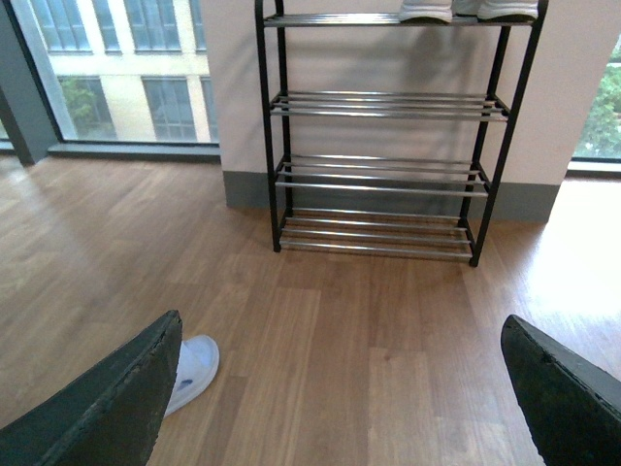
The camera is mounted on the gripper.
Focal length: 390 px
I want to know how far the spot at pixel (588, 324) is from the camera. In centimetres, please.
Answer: about 77.7 cm
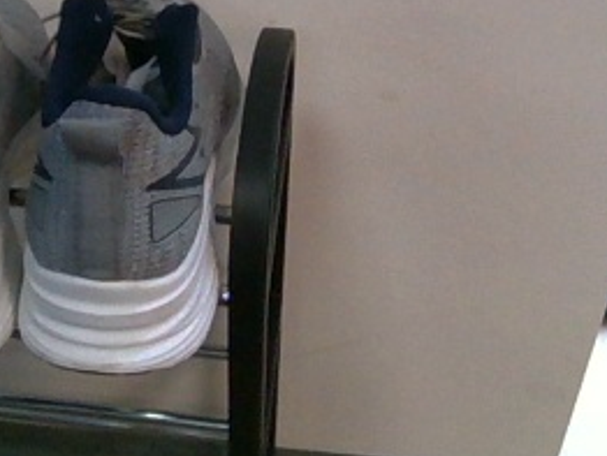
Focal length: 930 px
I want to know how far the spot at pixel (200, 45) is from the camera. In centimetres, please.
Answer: about 38.9 cm
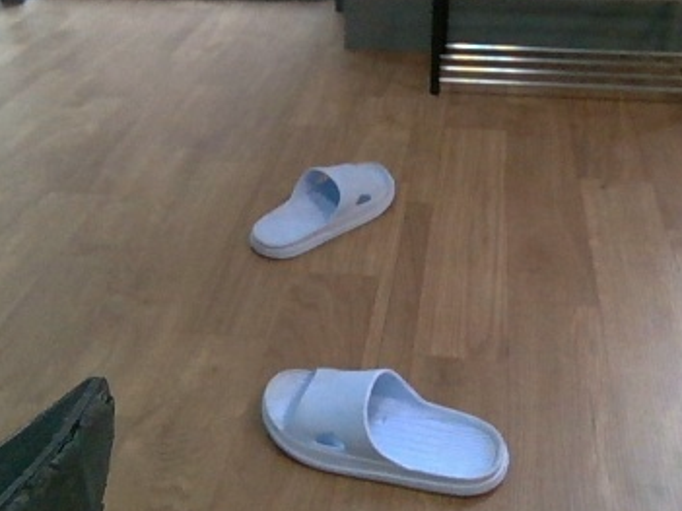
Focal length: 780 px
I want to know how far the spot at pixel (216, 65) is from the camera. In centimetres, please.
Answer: about 161.3 cm
